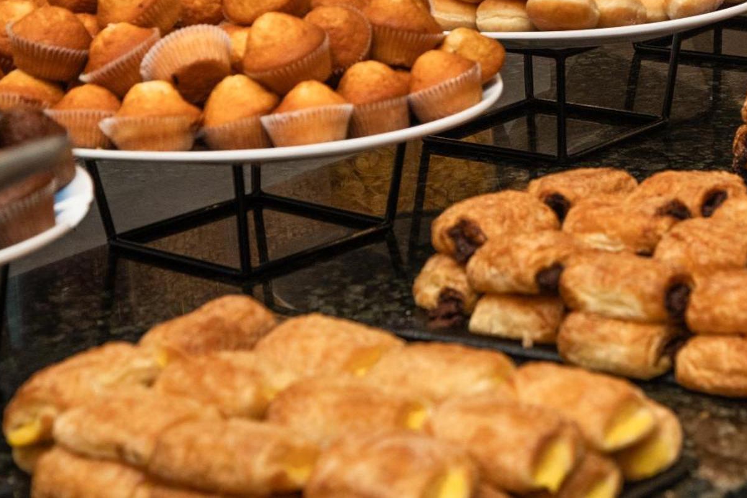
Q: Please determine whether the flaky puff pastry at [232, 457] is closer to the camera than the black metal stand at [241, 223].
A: yes
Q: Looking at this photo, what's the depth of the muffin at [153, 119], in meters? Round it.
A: 1.57 m
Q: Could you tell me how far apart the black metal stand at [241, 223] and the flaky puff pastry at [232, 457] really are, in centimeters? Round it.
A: 45 cm
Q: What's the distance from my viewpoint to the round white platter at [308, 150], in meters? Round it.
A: 1.56 m
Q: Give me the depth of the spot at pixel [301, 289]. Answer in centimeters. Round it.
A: 166 cm
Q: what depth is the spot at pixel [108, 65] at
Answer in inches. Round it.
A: 63 in
